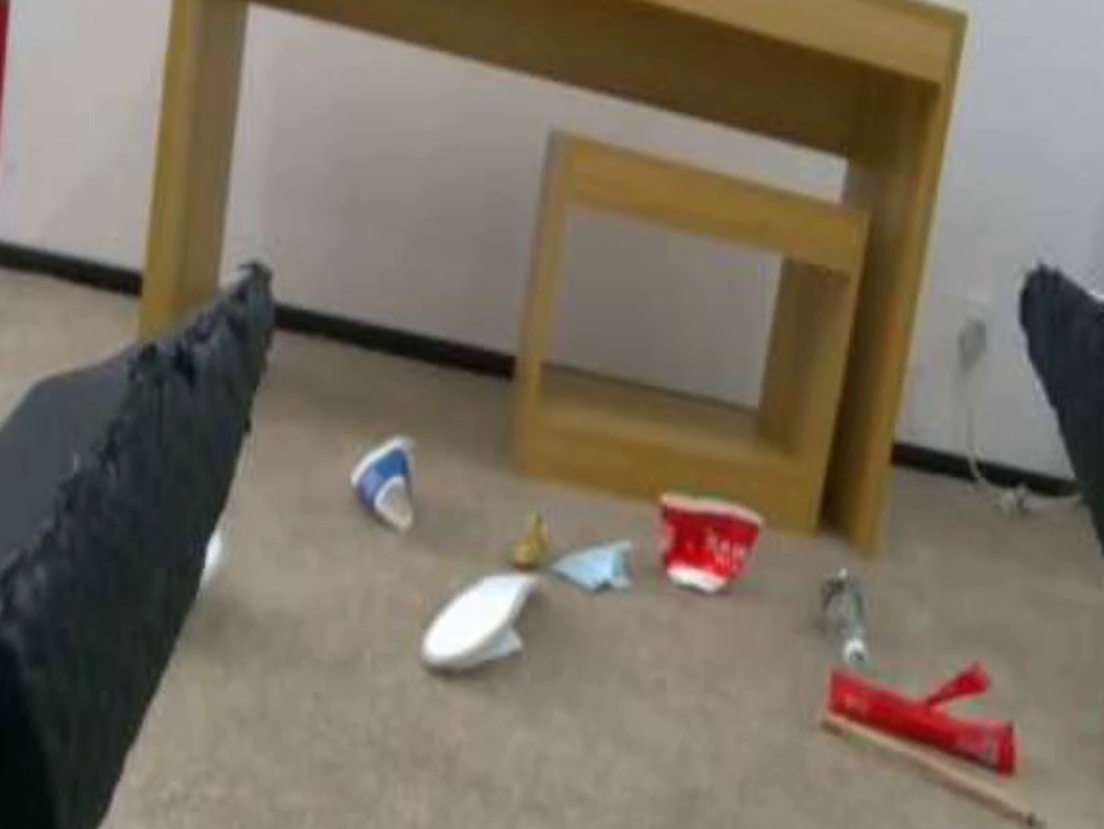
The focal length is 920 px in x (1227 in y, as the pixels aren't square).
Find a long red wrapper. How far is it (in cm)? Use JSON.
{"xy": [863, 702], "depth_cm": 111.5}
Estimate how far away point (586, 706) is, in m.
1.030
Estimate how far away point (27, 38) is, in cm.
202.8
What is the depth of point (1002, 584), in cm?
171.2
